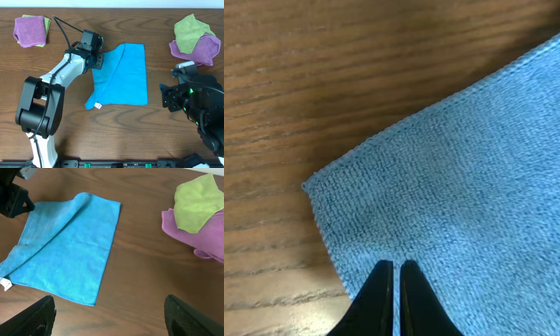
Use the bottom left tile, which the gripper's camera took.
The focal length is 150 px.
Question: If we only count the gripper's forward direction, how far is the cloth near x=76, y=242 from the fingertips, in centimetres?
Answer: Looks like 30.6cm.

Question: The cloth near x=76, y=242 left of the gripper? Write 1 for yes and 0 for no.
Answer: 1

Question: how much further does the gripper need to advance to be level with the white tag near x=4, y=283
Give it in centimetres.
Answer: Estimated 22.0cm.

Question: I need to line up with the white tag near x=4, y=283. How far sideways, in centimetres?
Answer: My estimate is 24.7cm to the left.

